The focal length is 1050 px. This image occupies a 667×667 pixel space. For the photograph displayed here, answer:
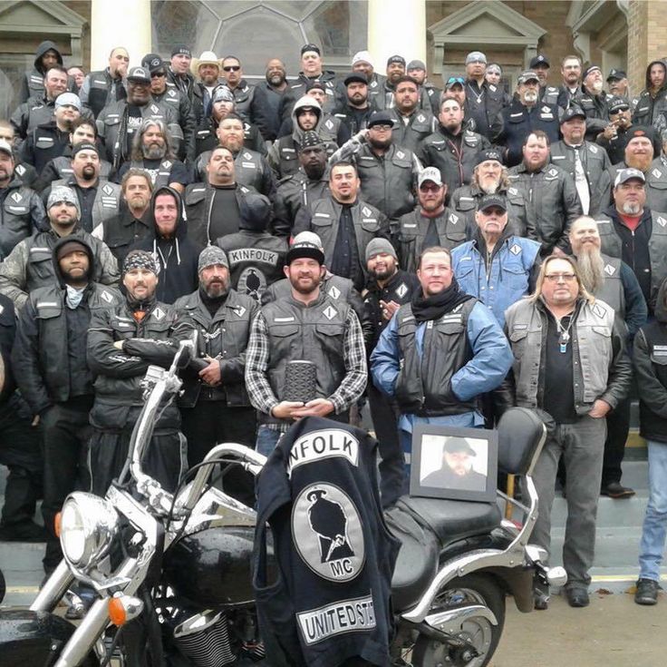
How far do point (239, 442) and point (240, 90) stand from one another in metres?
5.76

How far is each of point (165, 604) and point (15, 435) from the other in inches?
122

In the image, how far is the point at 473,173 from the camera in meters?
8.66

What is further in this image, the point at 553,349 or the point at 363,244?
the point at 363,244

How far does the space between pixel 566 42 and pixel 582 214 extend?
13.4 metres

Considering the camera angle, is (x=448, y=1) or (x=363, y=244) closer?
(x=363, y=244)

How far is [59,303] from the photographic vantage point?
6.16 m

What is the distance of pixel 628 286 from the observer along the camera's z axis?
6941 mm

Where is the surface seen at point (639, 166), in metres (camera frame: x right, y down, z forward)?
(2.46, -1.34, 8.47)

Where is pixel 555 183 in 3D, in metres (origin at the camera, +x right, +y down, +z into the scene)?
(1.71, -1.15, 8.10)

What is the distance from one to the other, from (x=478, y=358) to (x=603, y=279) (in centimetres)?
135

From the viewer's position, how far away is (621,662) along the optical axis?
5.19m

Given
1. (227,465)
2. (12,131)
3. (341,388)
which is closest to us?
(227,465)

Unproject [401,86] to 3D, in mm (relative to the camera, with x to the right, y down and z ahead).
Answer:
(604, -2203, 9406)

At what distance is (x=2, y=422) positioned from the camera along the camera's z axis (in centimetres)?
640

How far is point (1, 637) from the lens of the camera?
3.40 m

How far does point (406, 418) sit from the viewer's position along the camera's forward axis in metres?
5.96

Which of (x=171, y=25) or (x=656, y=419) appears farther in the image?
(x=171, y=25)

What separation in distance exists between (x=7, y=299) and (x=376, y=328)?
2.25m

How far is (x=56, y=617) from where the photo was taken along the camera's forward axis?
11.6ft

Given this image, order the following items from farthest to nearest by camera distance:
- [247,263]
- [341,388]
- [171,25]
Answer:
[171,25] → [247,263] → [341,388]

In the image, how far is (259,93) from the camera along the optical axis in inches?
424

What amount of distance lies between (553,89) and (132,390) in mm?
7362
